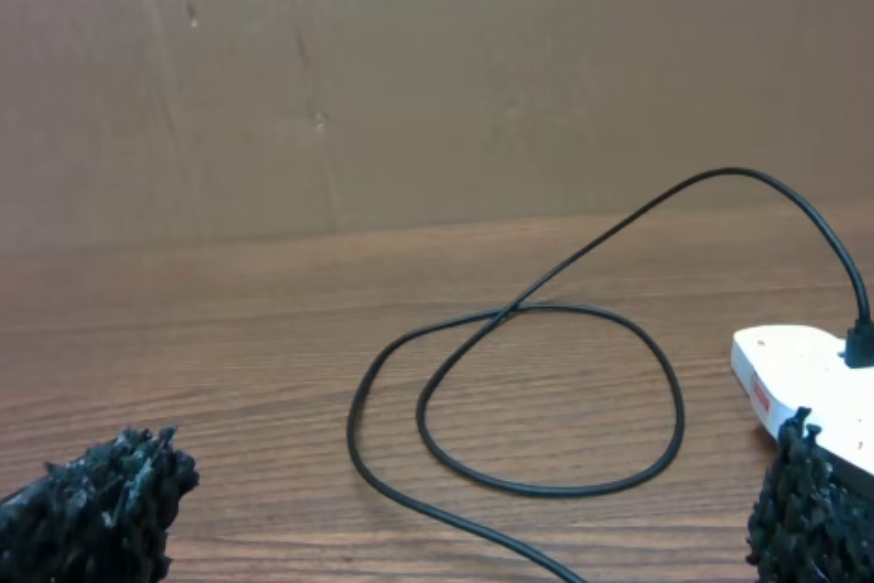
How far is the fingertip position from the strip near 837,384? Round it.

~10 inches

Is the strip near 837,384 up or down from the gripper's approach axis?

down

